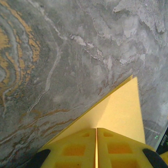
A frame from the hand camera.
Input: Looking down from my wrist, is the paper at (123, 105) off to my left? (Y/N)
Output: N
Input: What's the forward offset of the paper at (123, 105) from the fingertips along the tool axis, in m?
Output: 0.040 m in the pointing direction.
